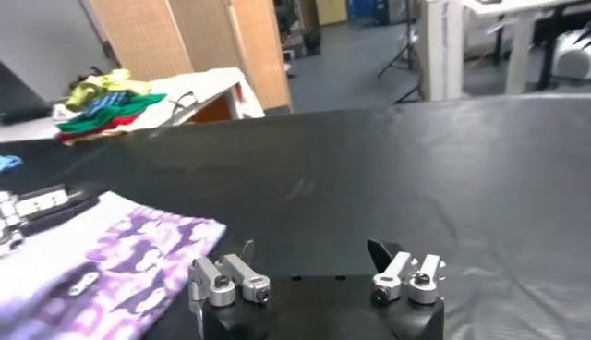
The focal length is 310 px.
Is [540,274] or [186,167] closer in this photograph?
[540,274]

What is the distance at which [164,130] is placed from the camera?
752 mm

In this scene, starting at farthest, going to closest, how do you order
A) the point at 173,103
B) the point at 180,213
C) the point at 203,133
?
the point at 173,103, the point at 203,133, the point at 180,213

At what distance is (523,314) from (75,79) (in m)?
4.28

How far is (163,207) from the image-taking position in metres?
0.46

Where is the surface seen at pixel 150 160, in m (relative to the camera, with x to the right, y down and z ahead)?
(-0.300, -0.031, 0.621)

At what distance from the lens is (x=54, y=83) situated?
3160 mm

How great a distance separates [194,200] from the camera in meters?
0.45

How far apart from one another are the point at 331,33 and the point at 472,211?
6423mm

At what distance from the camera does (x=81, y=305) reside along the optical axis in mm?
276

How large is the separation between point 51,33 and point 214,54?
2.26 meters

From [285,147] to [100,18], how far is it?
88.35 inches

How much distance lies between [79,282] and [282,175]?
0.27 m

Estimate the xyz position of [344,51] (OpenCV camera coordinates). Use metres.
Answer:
(0.717, -1.871, 4.571)

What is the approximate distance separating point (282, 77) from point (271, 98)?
216 mm

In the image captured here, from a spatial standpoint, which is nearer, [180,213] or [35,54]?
[180,213]

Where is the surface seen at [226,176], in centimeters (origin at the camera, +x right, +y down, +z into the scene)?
(-11.3, 0.2, 48.8)

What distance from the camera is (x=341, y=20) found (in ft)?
23.41

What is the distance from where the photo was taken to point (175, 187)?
0.50 m

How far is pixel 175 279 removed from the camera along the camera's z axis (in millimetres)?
292

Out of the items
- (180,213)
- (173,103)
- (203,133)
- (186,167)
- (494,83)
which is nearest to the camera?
(180,213)

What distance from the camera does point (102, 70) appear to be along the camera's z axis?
3.67 metres

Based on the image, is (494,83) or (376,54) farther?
(376,54)
